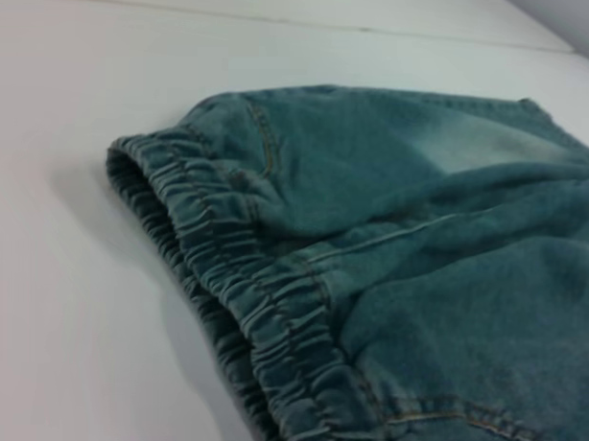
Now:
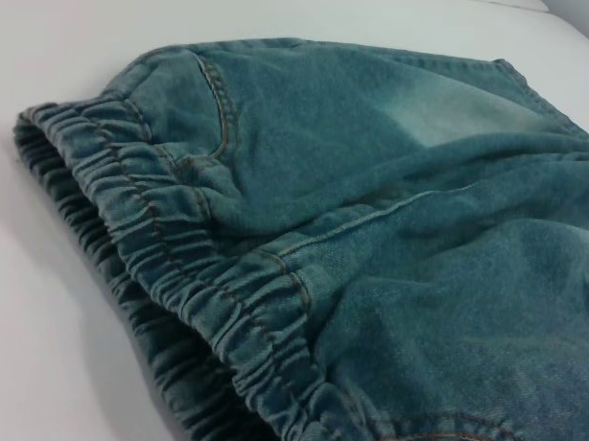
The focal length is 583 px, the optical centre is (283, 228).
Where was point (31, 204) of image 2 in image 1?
[118, 220]
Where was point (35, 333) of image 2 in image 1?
[126, 316]
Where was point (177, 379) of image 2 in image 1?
[236, 358]
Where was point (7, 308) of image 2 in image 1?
[104, 297]
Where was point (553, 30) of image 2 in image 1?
[581, 69]
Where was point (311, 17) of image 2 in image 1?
[346, 66]
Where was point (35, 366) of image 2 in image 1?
[127, 341]
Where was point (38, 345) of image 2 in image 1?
[129, 326]
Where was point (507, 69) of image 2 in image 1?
[533, 107]
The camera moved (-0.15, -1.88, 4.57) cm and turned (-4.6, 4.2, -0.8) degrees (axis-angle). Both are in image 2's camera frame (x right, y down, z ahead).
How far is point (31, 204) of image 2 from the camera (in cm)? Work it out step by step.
Match in image 1: (118, 220)
Lens distortion: small
Corrected for the turn = (118, 220) rotated by (4.6, -4.2, 0.8) degrees = (70, 170)
Disparity in x = 70 - 31 = 39 px
Pixels from centre = 70 - 283 = -213 px
Depth = (focal length * move right - pixels from centre * move ahead) / disparity = (583 * (-0.15) - (-213) * 4.57) / 39 = (-87.45 - (-973.41)) / 39 = 885.96 / 39 = 22.7 cm
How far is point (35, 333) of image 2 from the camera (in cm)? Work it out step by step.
Match in image 1: (126, 316)
Lens distortion: small
Corrected for the turn = (126, 316) rotated by (4.6, -4.2, 0.8) degrees = (80, 268)
Disparity in y = 268 - 333 = -65 px
Pixels from centre = 268 - 228 = 40 px
Depth = (focal length * move down - pixels from centre * move ahead) / disparity = (583 * (-1.88) - 40 * 4.57) / (-65) = (-1096.04 - 182.8) / (-65) = -1278.84 / (-65) = 19.7 cm
